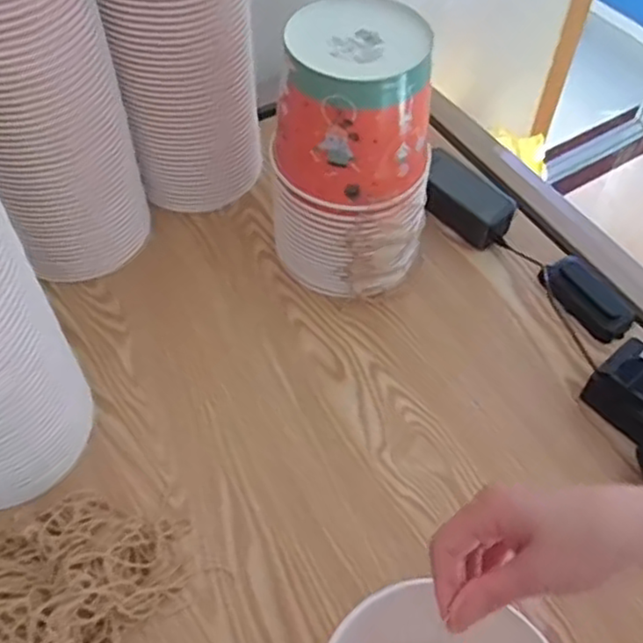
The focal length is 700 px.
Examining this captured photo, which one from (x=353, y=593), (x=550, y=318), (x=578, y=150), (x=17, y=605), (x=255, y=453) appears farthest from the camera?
(x=578, y=150)

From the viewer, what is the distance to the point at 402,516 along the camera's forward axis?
0.646 m

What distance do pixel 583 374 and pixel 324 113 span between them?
37.9cm

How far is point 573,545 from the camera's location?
35.7 cm

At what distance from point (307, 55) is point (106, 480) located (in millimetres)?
418

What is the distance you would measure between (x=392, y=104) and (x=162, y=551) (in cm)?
42.9

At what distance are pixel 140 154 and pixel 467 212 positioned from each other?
0.380m

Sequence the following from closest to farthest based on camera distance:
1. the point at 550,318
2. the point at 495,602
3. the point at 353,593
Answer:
the point at 495,602
the point at 353,593
the point at 550,318

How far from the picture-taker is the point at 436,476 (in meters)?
0.665

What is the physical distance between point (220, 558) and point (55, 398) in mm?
198

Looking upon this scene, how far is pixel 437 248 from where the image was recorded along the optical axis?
81.0cm

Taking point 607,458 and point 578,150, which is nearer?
point 607,458

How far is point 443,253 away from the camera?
31.87 inches

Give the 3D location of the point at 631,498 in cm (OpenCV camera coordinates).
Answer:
(15.5, 8.8, 35.8)

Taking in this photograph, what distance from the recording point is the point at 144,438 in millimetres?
682

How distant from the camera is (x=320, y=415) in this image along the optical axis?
695 mm

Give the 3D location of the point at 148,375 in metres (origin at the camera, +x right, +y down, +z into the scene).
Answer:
(-0.176, 0.054, 0.722)

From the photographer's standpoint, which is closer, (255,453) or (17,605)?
(17,605)

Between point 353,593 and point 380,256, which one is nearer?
point 353,593

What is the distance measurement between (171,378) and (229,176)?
0.891 feet

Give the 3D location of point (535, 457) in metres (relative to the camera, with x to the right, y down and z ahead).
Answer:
(0.204, 0.129, 0.680)

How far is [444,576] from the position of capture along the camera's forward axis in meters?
0.392

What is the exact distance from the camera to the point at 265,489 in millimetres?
655
